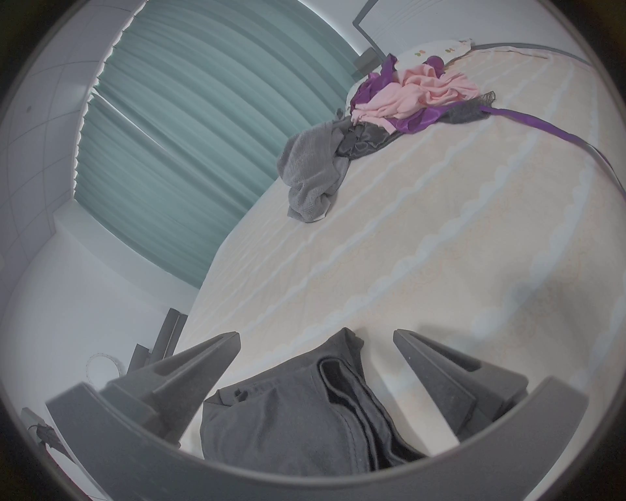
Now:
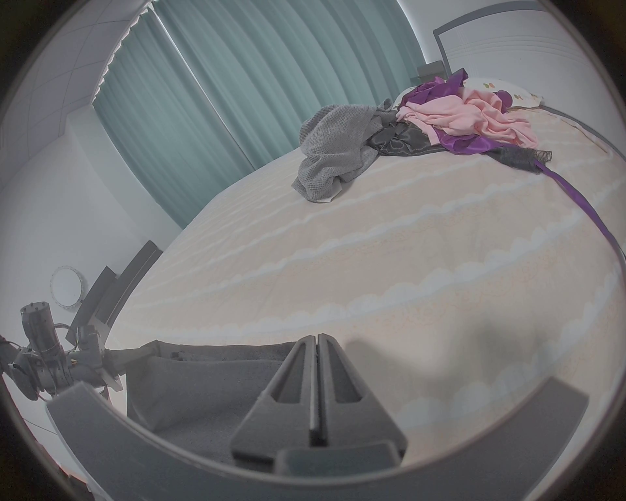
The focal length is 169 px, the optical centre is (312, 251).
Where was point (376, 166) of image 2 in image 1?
[351, 171]
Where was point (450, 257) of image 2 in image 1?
[432, 223]
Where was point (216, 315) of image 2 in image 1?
[264, 344]
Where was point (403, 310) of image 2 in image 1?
[409, 277]
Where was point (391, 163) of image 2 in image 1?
[362, 164]
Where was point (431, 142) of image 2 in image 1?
[389, 131]
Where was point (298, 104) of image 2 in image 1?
[263, 138]
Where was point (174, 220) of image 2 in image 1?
[187, 282]
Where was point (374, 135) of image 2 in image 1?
[340, 145]
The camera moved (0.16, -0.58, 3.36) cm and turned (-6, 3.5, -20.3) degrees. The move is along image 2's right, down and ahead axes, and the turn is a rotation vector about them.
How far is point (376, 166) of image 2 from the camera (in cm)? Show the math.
In image 1: (351, 171)
Lens distortion: too large to triangulate
Depth by eye ≈ 27.6 cm
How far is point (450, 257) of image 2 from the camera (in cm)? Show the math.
In image 1: (432, 223)
Lens distortion: too large to triangulate
Depth by eye ≈ 10.8 cm
